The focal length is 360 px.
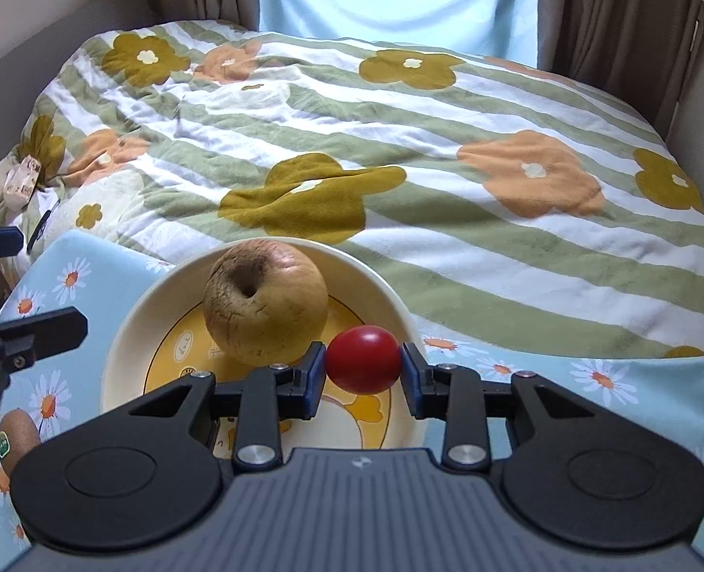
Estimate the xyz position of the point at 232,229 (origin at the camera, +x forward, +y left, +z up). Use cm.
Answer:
(51.5, 17.9, 8.4)

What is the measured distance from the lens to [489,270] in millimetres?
466

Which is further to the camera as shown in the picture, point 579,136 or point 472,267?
point 579,136

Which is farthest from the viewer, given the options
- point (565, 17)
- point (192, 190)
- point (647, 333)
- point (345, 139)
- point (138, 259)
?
point (565, 17)

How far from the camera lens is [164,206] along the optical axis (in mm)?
579

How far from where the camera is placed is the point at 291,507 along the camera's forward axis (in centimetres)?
4.6

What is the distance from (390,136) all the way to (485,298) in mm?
380

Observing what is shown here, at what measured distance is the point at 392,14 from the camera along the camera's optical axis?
1.045 metres

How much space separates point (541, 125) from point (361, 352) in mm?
759

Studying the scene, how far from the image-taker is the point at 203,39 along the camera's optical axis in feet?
3.316

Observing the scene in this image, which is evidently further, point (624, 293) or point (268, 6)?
point (268, 6)

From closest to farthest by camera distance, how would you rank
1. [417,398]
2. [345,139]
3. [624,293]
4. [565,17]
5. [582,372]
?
[417,398]
[582,372]
[624,293]
[345,139]
[565,17]

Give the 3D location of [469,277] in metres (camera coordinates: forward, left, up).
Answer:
(0.462, -0.156, 0.011)

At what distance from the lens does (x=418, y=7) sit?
998mm

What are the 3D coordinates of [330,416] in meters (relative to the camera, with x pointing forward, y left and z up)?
(0.196, 0.012, -0.075)

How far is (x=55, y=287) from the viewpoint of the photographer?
0.882 feet

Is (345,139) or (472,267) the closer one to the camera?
(472,267)

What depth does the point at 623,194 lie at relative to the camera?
1.735ft

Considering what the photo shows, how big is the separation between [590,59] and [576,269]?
916 millimetres

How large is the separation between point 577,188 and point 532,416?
0.621 metres

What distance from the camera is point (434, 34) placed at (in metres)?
1.060

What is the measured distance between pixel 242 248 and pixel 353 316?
81mm

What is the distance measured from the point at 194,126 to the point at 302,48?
41.7 cm
